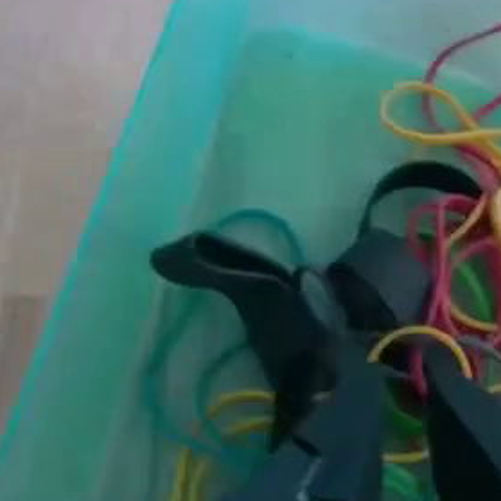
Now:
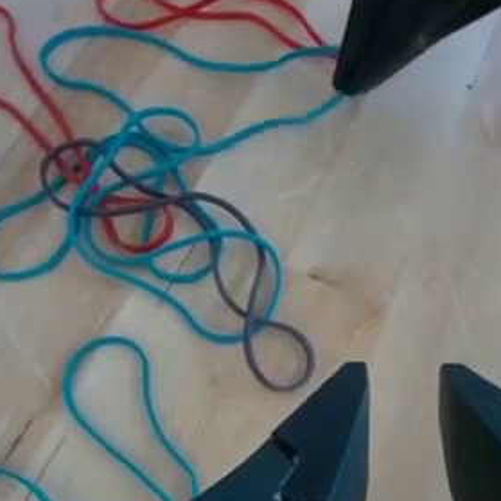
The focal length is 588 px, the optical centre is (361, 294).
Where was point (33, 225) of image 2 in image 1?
out of view
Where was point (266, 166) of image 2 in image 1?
out of view
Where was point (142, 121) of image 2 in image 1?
out of view
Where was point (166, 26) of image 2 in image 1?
out of view
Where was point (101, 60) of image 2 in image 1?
out of view
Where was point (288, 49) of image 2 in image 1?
out of view
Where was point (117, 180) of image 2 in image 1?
out of view
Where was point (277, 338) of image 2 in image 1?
out of view
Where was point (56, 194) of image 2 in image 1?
out of view
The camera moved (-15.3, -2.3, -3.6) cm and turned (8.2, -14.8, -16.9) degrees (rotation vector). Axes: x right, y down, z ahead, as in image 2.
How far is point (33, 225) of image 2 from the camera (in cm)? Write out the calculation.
Match in image 1: out of view, so can't triangulate
Depth by eye ≈ 21.7 cm
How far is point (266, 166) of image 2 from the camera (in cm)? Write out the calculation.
Match in image 1: out of view, so can't triangulate
Depth by eye ≈ 24.2 cm
